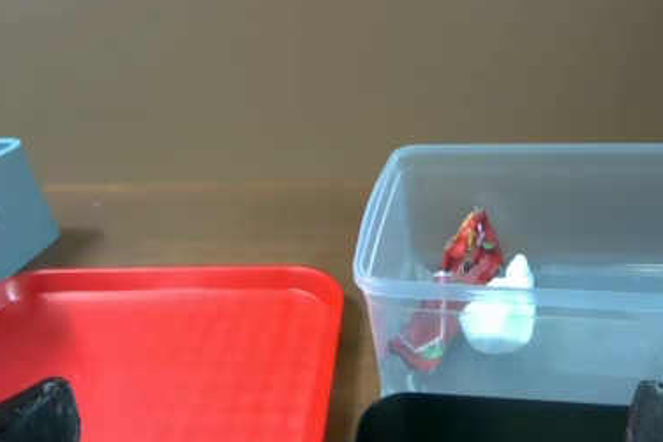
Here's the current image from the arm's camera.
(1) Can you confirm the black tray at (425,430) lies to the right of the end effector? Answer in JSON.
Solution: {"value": true}
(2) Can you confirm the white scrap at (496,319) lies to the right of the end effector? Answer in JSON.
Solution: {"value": true}
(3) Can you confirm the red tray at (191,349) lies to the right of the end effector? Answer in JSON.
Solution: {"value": false}
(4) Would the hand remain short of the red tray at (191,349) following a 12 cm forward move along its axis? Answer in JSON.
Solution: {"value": true}
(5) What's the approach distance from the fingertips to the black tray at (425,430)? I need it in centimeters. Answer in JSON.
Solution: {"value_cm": 14.5}
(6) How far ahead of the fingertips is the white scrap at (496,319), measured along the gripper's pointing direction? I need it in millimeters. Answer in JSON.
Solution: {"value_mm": 143}
